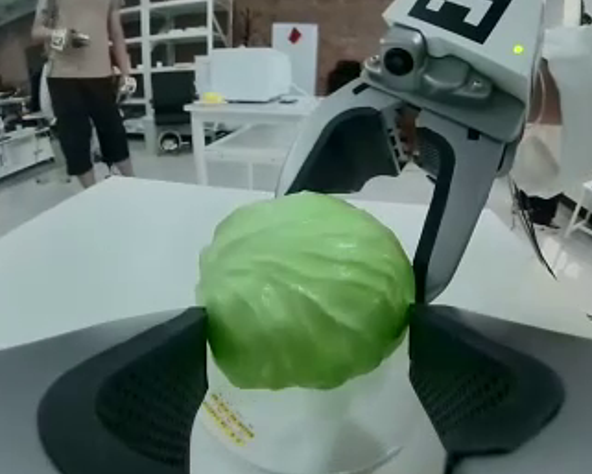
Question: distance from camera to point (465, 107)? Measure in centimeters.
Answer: 11.9 cm

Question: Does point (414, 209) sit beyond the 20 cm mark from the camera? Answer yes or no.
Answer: yes

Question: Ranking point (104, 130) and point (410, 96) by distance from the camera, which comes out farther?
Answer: point (104, 130)

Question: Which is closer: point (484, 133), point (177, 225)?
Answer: point (484, 133)

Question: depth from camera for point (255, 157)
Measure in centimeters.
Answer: 130.7 cm

